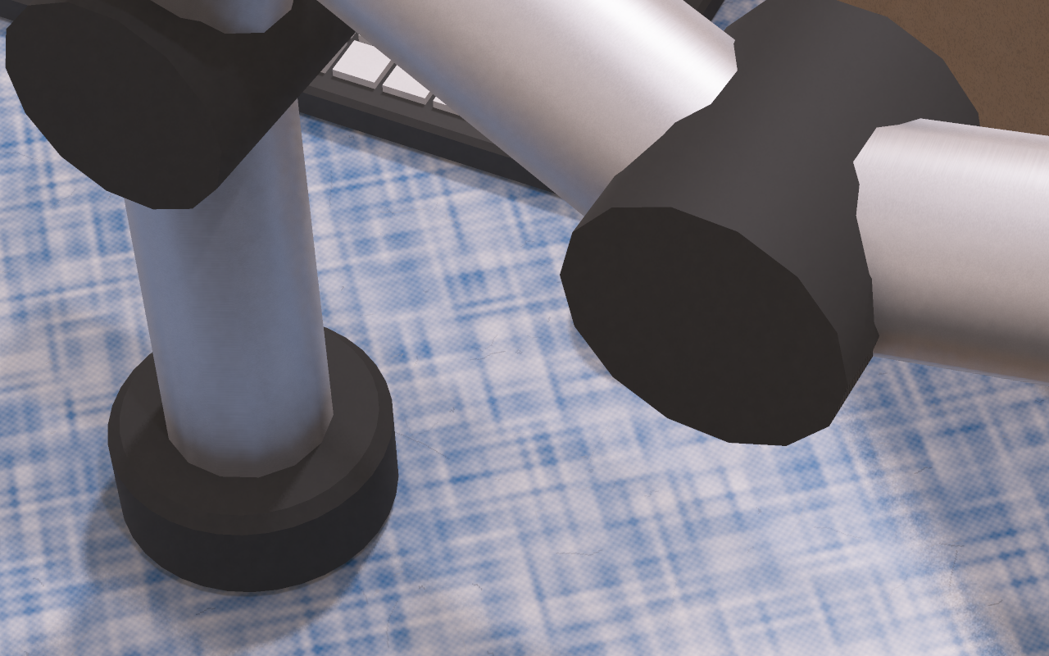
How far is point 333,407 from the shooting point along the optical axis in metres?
0.782

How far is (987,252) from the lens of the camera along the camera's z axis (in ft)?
1.681

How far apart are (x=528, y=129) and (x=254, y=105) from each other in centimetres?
11.5

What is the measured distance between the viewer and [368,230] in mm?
879

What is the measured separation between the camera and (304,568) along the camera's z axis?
774 mm

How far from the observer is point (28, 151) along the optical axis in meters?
0.907

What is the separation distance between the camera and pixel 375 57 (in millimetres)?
909

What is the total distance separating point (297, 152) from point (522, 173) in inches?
7.83

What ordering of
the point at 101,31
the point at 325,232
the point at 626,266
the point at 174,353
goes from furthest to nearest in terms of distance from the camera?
1. the point at 325,232
2. the point at 174,353
3. the point at 101,31
4. the point at 626,266

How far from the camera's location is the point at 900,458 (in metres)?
0.810

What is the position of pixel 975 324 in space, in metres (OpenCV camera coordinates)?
(0.087, -0.001, 0.518)

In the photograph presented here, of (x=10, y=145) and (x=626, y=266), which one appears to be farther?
(x=10, y=145)

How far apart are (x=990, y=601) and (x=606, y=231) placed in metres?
0.291

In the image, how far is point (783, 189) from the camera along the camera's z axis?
516 millimetres

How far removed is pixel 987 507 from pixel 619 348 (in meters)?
0.277

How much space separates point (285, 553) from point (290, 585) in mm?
16

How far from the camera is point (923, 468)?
807 millimetres

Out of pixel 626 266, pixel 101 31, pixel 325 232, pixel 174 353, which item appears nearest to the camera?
pixel 626 266

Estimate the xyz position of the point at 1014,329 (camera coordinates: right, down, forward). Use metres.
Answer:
(0.094, 0.000, 0.515)

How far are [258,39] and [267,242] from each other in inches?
2.90

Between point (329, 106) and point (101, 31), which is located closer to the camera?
point (101, 31)

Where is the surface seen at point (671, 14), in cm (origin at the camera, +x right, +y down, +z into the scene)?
(3.0, -6.4, 55.1)

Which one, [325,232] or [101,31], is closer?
[101,31]
